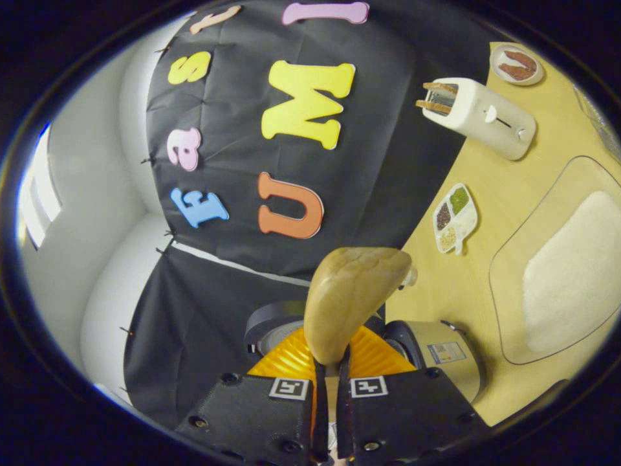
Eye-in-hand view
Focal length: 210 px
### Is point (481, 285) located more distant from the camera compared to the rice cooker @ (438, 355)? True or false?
true

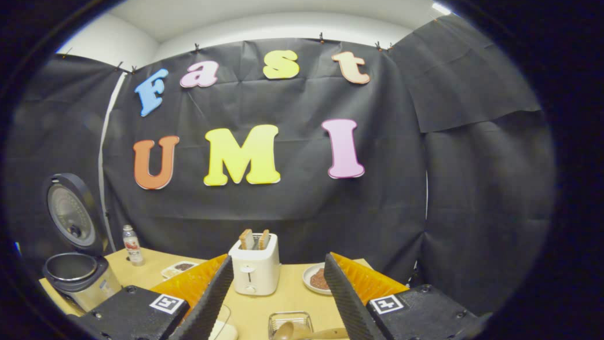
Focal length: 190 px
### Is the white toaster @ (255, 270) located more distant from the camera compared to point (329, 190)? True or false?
false

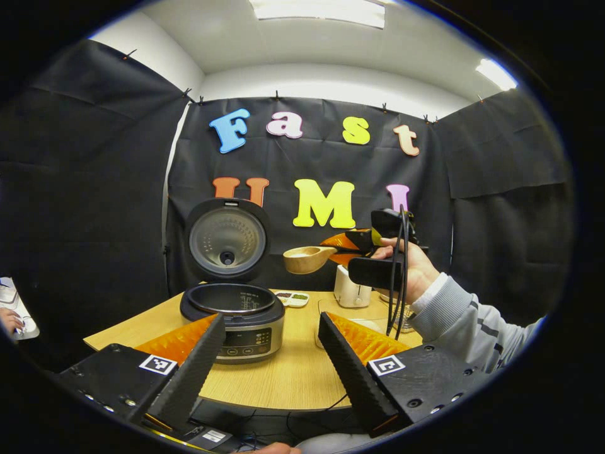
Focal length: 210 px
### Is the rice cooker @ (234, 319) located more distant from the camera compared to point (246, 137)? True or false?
false

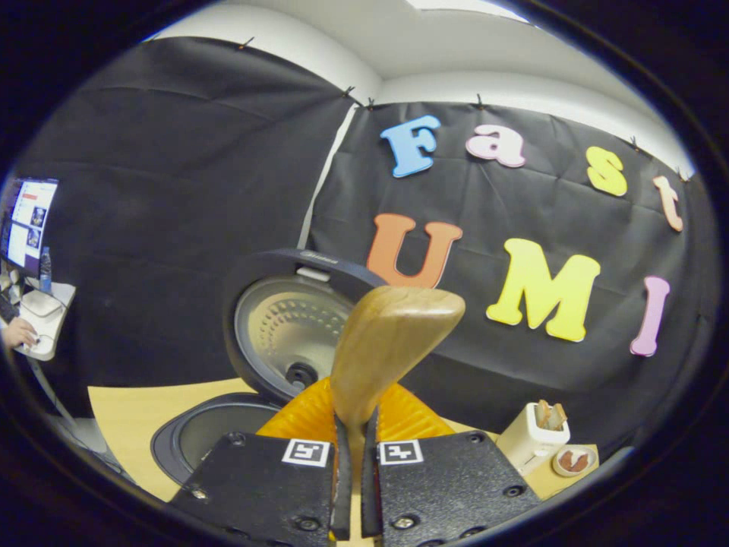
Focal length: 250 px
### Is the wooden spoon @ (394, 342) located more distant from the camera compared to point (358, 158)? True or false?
false

